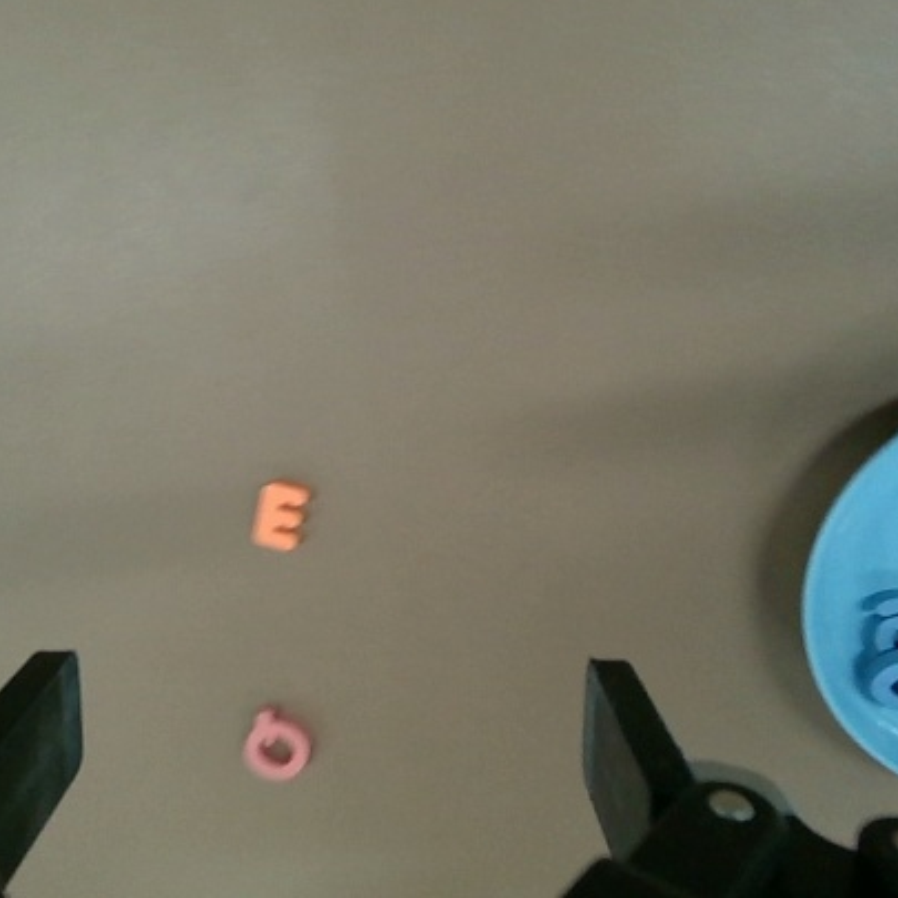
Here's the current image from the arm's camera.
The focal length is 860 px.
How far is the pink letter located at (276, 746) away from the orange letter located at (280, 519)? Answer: Estimated: 12.6 centimeters.
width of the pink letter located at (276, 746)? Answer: Best guess: 3.2 centimeters.
